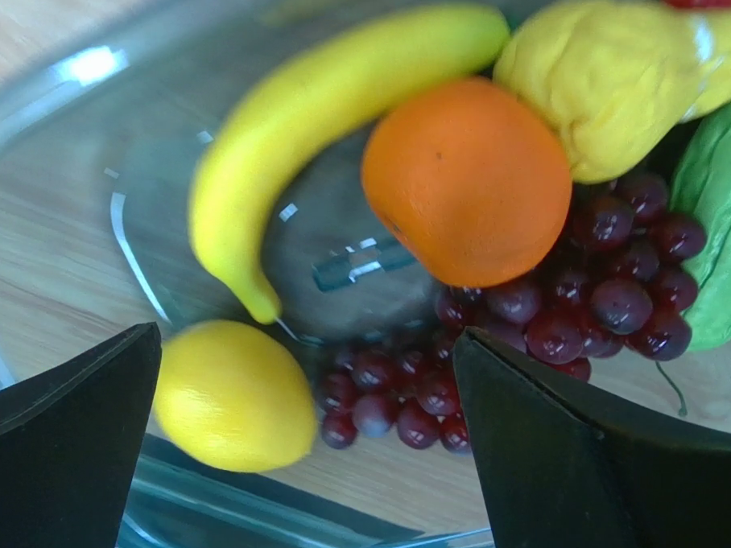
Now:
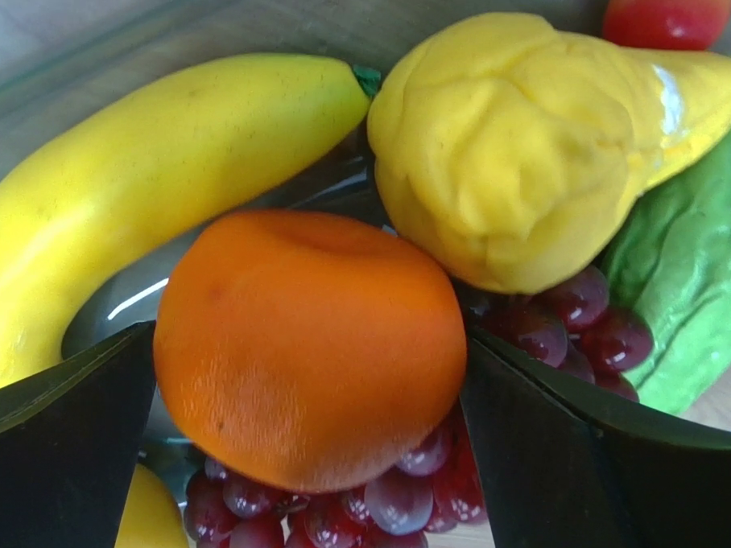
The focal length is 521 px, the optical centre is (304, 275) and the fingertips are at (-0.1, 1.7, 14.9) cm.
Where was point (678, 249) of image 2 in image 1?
[722, 161]
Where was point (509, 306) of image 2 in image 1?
[590, 200]
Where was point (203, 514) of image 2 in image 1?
[334, 387]
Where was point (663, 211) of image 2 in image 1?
[711, 136]
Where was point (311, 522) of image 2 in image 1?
[423, 388]
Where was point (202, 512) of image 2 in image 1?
[334, 385]
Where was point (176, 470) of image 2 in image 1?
[310, 365]
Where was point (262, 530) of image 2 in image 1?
[382, 399]
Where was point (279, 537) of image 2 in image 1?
[395, 405]
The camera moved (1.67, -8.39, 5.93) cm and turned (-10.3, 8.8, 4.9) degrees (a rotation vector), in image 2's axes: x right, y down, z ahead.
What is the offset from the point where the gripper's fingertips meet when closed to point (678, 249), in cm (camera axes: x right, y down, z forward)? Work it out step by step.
Match in image 1: (722, 161)
Lens distortion: small
Corrected for the turn = (722, 161) rotated by (10.3, -8.8, -4.9) degrees = (610, 44)
Parallax in y = 44 − 249 = -205 px
Pixels from centre = 44 − 275 = -231 px
Depth = (focal length × move down − pixels from centre × move ahead) / parallax = (521 × (-8.39) − (-231) × 5.93) / (-205) = (-4371.19 − (-1369.83)) / (-205) = -3001.36 / (-205) = 14.6 cm
Right of the camera = (x − centre x) × depth / focal length = (678 − 304) × 14.6 / 521 = 10.5 cm
Down from the camera = (y − centre y) × depth / focal length = (249 − 275) × 14.6 / 521 = -0.7 cm
Offset = (right, down, depth) − fingertips = (10.5, -0.7, 14.6) − (-0.1, 1.7, 14.9) = (10.6, -2.4, -0.3) cm
Would closing now pinch that exact spot? no
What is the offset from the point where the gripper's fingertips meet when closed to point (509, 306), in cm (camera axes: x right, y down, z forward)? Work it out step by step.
Match in image 1: (590, 200)
Lens distortion: small
Corrected for the turn = (590, 200) rotated by (10.3, -8.8, -4.9) degrees = (492, 89)
Parallax in y = 89 − 306 = -217 px
Pixels from centre = 89 − 275 = -186 px
Depth = (focal length × move down − pixels from centre × move ahead) / parallax = (521 × (-8.39) − (-186) × 5.93) / (-217) = (-4371.19 − (-1102.98)) / (-217) = -3268.21 / (-217) = 15.1 cm
Right of the camera = (x − centre x) × depth / focal length = (509 − 304) × 15.1 / 521 = 5.9 cm
Down from the camera = (y − centre y) × depth / focal length = (306 − 275) × 15.1 / 521 = 0.9 cm
Offset = (right, down, depth) − fingertips = (5.9, 0.9, 15.1) − (-0.1, 1.7, 14.9) = (6.0, -0.8, 0.2) cm
Would closing now pinch that exact spot? no
